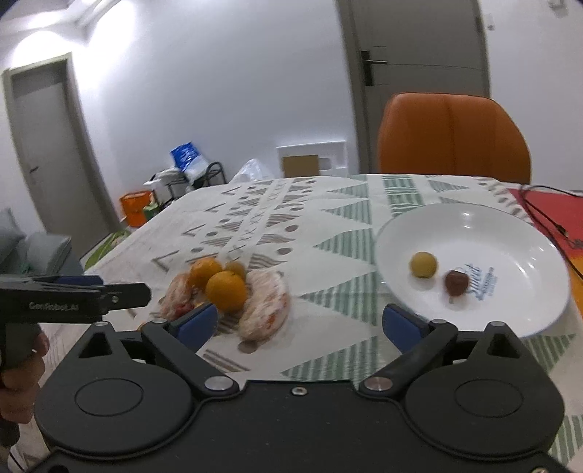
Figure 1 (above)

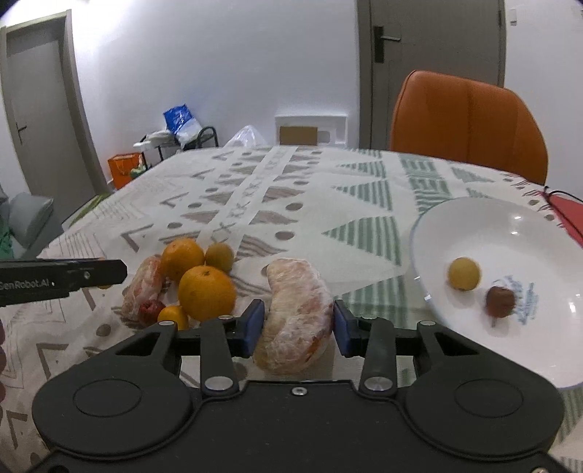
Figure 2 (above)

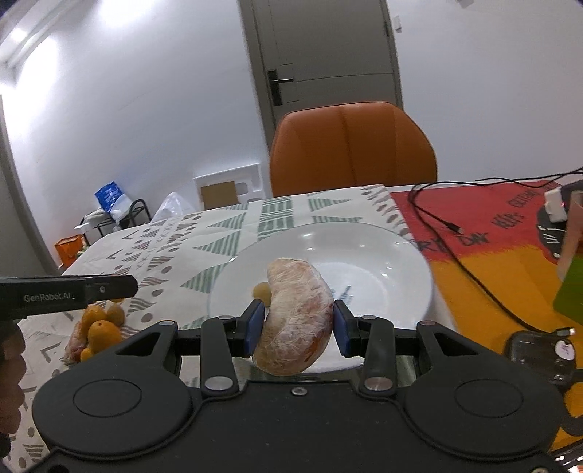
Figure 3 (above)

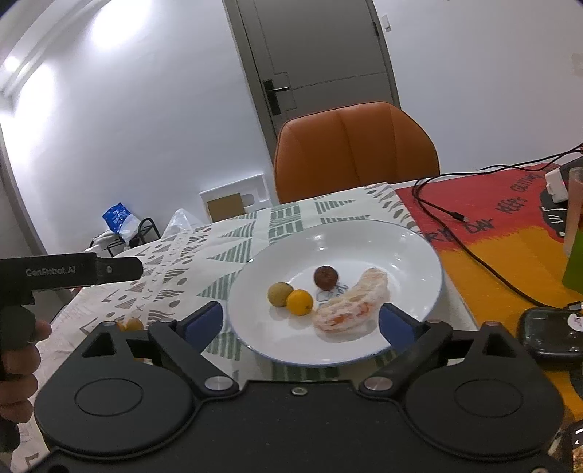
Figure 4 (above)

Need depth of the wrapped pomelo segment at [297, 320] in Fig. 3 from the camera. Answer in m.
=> 0.122
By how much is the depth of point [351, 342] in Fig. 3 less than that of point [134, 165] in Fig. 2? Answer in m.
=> 1.871
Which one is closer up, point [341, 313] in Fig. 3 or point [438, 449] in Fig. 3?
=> point [438, 449] in Fig. 3
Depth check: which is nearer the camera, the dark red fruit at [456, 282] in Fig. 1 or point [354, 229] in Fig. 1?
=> dark red fruit at [456, 282] in Fig. 1
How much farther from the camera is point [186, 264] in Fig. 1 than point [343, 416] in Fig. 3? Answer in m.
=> 0.296
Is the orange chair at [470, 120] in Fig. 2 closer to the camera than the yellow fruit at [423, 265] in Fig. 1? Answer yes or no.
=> no
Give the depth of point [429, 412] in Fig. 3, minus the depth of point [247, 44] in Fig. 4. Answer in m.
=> -1.290
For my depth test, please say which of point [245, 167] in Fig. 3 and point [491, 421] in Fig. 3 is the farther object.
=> point [245, 167] in Fig. 3
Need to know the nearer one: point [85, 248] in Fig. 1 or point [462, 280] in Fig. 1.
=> point [462, 280] in Fig. 1
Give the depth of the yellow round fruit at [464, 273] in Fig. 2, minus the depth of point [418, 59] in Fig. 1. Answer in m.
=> -1.047
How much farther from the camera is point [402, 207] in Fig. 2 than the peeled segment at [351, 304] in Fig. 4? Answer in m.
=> 0.061
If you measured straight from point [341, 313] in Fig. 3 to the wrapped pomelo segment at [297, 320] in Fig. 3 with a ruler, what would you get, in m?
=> 0.021
